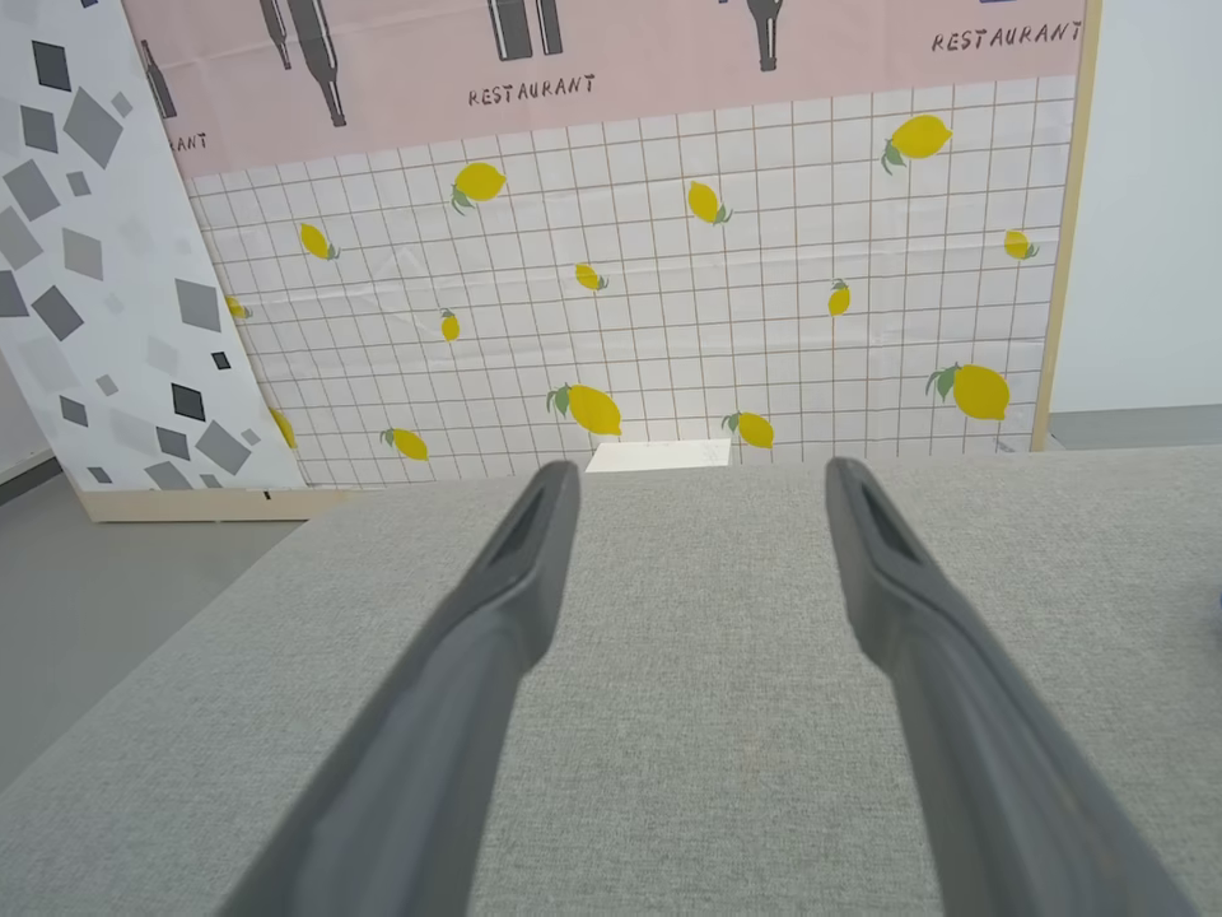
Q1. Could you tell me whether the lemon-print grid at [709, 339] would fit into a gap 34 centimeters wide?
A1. No.

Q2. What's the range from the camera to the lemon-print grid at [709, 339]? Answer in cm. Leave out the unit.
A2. 95.2

